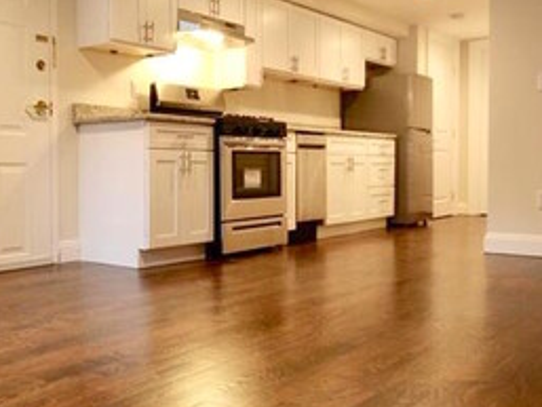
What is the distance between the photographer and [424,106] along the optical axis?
6.87m

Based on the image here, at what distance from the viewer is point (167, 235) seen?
151 inches

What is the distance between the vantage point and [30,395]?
5.19ft

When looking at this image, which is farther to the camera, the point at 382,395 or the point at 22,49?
the point at 22,49

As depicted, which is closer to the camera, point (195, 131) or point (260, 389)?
point (260, 389)

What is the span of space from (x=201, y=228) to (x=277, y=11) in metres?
2.18

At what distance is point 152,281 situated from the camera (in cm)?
332

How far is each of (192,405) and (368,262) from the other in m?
2.67

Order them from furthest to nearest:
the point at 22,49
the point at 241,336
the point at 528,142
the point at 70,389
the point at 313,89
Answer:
1. the point at 313,89
2. the point at 528,142
3. the point at 22,49
4. the point at 241,336
5. the point at 70,389

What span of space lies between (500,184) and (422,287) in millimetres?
1731

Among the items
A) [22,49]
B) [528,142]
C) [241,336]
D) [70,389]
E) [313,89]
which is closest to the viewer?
[70,389]

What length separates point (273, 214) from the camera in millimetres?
4745

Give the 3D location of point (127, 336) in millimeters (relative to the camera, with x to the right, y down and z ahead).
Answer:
(-508, 461, 2173)

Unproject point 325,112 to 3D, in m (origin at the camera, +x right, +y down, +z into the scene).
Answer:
(0.52, -0.93, 6.53)

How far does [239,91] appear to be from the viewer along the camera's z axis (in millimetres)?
5288

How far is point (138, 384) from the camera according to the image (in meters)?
1.69

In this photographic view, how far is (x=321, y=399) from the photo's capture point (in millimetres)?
1630

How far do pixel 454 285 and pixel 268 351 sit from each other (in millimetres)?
1538

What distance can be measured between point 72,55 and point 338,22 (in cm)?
298

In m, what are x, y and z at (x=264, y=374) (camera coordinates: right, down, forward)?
(-0.03, 0.48, 1.81)

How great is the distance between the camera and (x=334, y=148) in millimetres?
5647

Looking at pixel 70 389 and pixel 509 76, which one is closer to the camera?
pixel 70 389

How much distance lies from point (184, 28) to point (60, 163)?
1372mm
